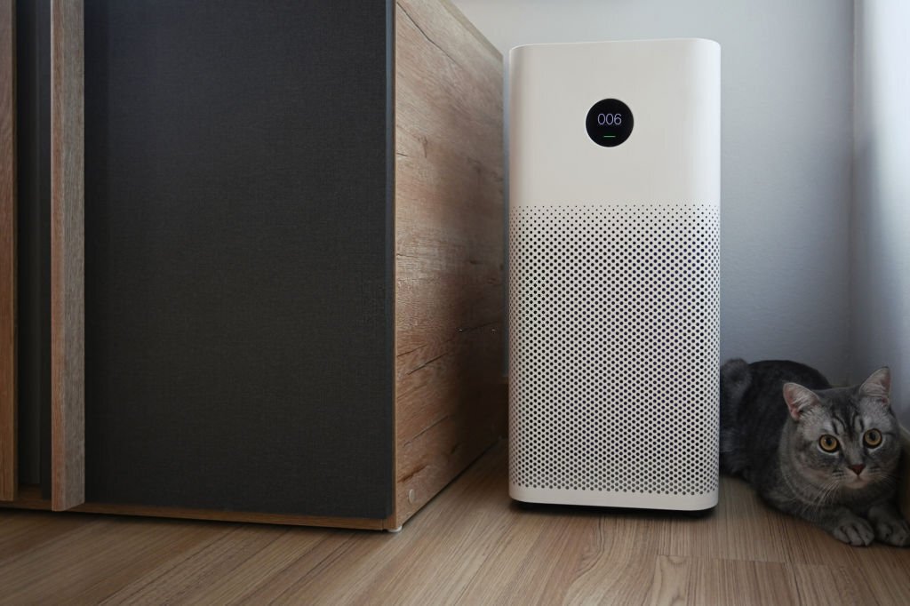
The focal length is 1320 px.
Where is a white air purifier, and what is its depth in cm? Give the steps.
Pixel: (614, 275)
Endpoints: (614, 43), (614, 505)
Apparent size = 505 - 43 = 462 px
True size: about 51.5 cm
Depth = focal length * true size / apparent size = 1320 * 51.5 / 462 = 147.1 cm
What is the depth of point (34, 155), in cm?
143.3
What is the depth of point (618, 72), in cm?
145.8
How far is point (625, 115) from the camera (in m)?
1.46
